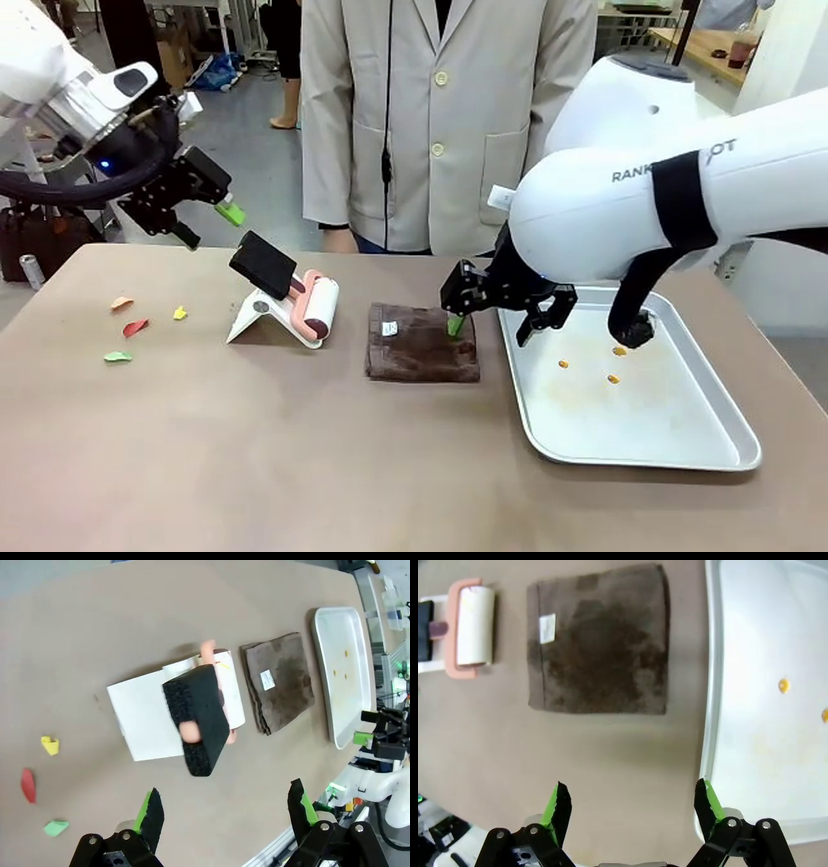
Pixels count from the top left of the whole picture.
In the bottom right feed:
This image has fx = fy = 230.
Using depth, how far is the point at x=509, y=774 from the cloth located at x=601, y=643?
0.244 metres
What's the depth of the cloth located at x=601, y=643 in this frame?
0.239 metres
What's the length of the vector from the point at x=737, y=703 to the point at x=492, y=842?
0.237 metres
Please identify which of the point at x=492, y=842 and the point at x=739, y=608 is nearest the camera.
The point at x=492, y=842
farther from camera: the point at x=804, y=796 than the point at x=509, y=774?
Nope
